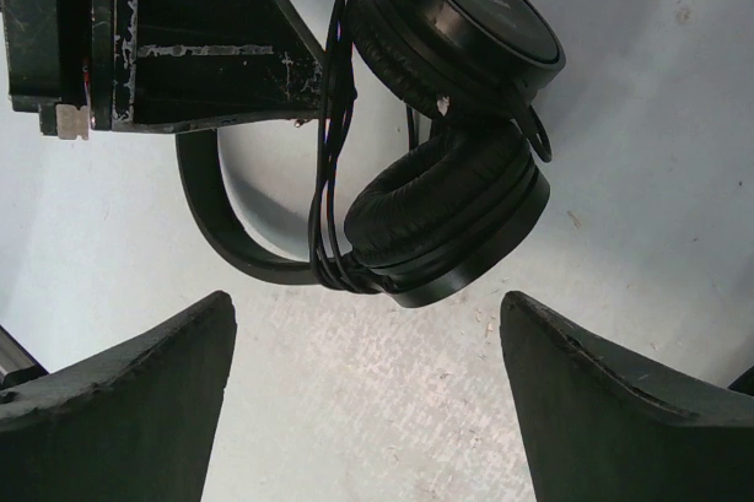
Input: Estimate how much forward motion is left before the fingertips draw even with the small black headphones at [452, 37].
[A] 46 mm
[B] 98 mm
Output: A
Input: I need to line up with the small black headphones. How far sideways?
[A] left by 23 mm
[B] right by 23 mm
Output: B
